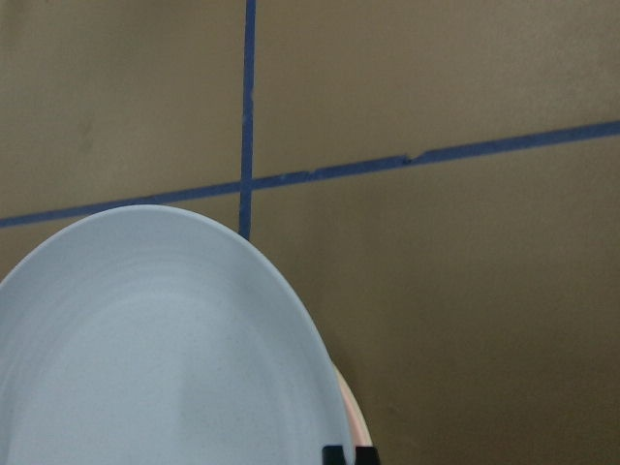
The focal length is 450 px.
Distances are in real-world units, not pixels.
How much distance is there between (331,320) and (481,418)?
0.105 m

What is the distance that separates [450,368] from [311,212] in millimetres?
139

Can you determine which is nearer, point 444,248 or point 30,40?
point 444,248

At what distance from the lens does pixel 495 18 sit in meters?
0.324

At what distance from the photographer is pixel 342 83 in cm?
35.0

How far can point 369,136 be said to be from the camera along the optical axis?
0.329 m

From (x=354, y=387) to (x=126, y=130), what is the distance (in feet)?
0.996

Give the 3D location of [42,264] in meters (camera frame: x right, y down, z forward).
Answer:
(-0.129, 0.016, 0.214)

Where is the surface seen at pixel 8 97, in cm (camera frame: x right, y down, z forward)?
(-32.7, -14.5, 48.2)

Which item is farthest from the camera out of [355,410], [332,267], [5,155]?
[5,155]

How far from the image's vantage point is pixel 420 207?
0.300 metres

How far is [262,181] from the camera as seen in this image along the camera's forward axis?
34.7cm

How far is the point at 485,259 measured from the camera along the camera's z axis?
278 mm

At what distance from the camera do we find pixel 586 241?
26.2 centimetres

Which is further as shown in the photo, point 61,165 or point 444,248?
point 61,165

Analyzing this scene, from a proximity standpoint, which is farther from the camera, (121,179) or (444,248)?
(121,179)

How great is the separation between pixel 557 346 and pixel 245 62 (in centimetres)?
32.0

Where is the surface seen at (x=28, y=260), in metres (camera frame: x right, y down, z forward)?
(-0.134, 0.014, 0.212)

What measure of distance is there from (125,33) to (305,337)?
1.349 ft

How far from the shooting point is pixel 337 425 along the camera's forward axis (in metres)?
0.168

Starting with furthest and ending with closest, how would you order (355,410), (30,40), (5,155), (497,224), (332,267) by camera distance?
(30,40)
(5,155)
(332,267)
(497,224)
(355,410)

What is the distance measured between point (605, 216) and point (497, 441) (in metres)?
0.144

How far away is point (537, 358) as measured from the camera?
253mm
